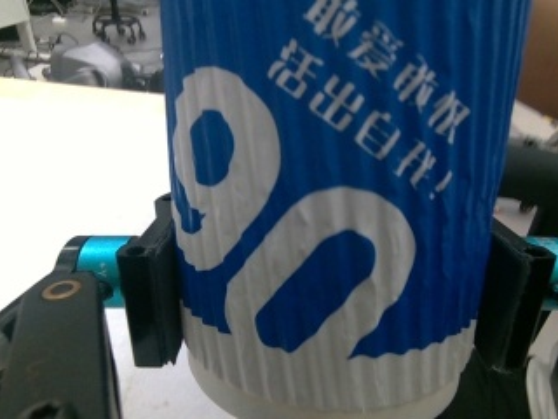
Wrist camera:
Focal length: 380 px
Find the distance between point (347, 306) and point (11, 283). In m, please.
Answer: 0.26 m
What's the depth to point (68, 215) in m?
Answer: 0.30 m
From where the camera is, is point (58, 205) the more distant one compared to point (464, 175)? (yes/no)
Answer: yes
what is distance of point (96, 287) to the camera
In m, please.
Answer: 0.07 m
